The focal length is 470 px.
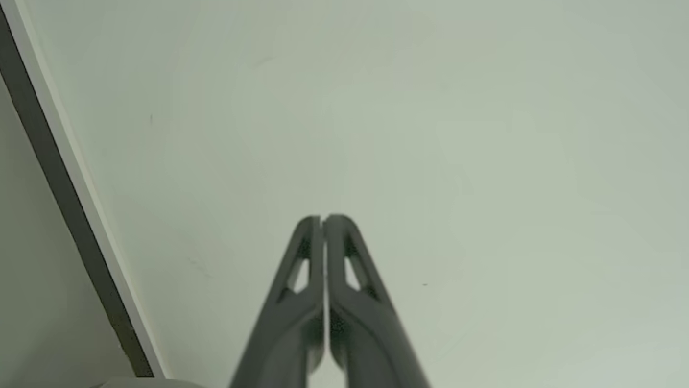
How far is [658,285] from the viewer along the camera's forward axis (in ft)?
2.637

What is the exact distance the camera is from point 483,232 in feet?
2.479

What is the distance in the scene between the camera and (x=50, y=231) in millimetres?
716

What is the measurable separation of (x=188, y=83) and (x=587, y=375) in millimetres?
904

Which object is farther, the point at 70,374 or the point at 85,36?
the point at 70,374

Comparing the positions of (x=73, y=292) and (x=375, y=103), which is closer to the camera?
(x=375, y=103)

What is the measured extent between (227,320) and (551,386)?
25.61 inches

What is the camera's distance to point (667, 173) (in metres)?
0.692

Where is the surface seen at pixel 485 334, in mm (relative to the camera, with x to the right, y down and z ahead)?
(257, 258, 873)

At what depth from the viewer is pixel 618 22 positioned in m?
0.586

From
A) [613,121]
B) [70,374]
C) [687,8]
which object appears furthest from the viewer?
[70,374]

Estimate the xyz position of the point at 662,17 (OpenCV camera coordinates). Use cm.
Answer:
(38.8, -21.5, 58.1)

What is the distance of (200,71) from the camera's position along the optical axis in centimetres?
62.0

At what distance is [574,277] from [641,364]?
0.283 meters

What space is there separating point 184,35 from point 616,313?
0.838 meters

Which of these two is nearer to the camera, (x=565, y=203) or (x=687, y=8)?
(x=687, y=8)

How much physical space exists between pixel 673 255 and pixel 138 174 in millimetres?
858

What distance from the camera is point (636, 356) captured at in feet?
2.946

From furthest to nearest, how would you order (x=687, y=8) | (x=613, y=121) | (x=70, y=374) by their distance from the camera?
(x=70, y=374)
(x=613, y=121)
(x=687, y=8)

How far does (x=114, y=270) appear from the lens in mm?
790

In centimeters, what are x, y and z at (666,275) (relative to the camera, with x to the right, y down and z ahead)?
(53.1, 13.4, 79.2)

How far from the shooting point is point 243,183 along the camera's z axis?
0.712 m

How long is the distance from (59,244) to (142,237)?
13.3 cm
